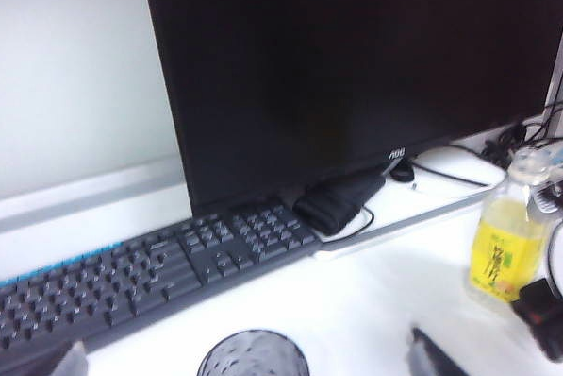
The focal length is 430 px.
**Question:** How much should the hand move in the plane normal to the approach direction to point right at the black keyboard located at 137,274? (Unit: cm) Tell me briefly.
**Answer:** It's 16.1 centimeters to the left and 25.2 centimeters down.

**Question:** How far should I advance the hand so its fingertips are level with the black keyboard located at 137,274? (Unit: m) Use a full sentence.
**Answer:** Depth-wise, along the approach, the black keyboard located at 137,274 lies in front of the fingers by 0.303 meters.

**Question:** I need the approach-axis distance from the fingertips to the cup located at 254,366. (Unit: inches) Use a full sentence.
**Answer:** Along the tool axis, the cup located at 254,366 sits beyond the tool tip by 6.4 inches.

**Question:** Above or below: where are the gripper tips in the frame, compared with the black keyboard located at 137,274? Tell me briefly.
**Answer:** In the frame, the gripper tips are below the black keyboard located at 137,274.

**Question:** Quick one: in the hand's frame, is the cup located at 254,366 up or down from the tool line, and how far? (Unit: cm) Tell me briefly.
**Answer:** It's 22.1 centimeters down.

